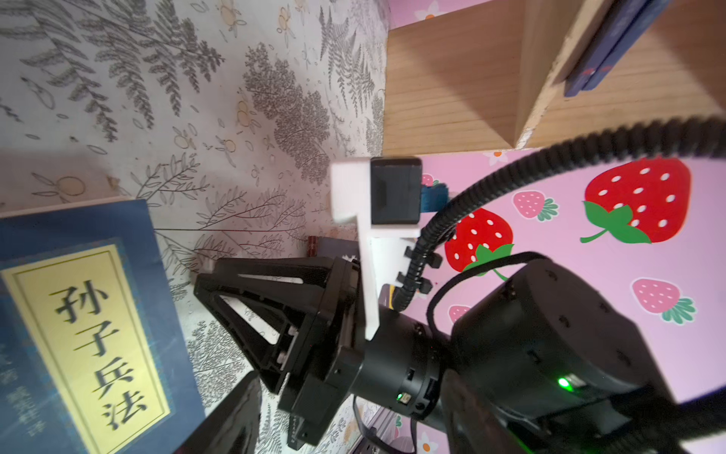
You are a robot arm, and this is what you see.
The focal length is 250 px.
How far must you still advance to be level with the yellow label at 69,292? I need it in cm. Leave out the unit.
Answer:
2.7
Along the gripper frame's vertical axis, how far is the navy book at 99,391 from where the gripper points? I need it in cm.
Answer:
down 3.0
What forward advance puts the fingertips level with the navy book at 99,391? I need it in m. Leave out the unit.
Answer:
0.015
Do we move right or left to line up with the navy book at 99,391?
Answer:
left
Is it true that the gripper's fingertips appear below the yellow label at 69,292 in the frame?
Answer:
yes
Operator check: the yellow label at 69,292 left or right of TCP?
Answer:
left
